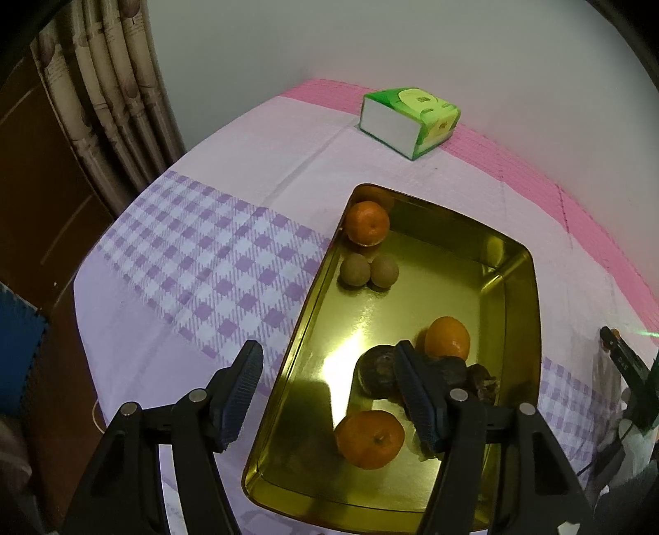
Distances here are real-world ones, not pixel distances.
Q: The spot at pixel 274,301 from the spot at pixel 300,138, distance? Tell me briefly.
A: Roughly 23.2 cm in a straight line.
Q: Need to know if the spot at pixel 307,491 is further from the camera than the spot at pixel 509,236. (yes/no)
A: No.
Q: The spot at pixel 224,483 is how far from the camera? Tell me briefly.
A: It's about 12.7 cm away.
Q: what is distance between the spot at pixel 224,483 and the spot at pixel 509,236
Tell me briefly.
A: Around 37.7 cm, point to point.
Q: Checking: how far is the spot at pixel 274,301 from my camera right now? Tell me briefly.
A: 19.4 cm, roughly.
